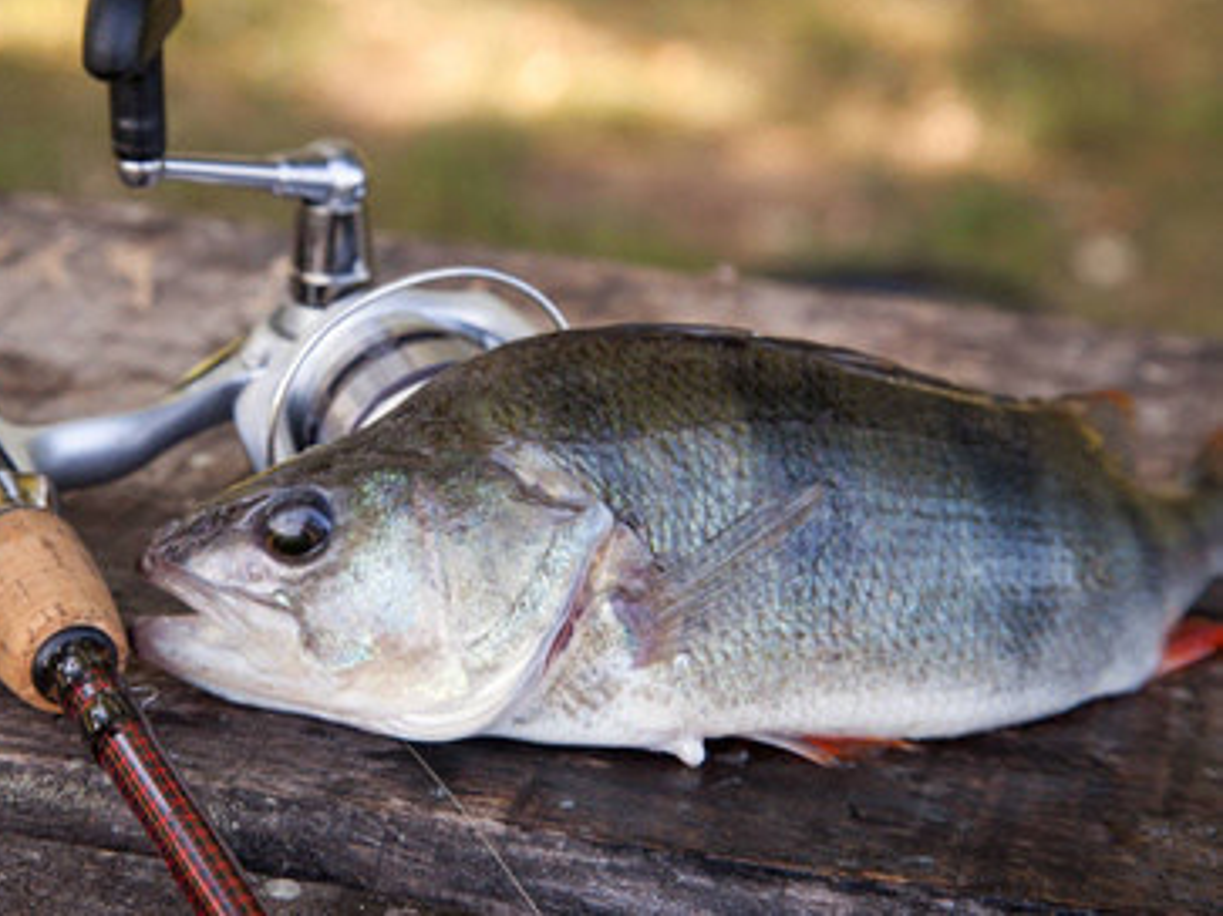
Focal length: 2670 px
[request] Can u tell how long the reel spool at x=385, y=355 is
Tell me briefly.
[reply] Roughly 5.6 centimetres.
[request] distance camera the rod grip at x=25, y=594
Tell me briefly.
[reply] It's roughly 41.8 centimetres from the lens.
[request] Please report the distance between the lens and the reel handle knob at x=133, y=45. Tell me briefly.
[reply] Roughly 44.1 centimetres.
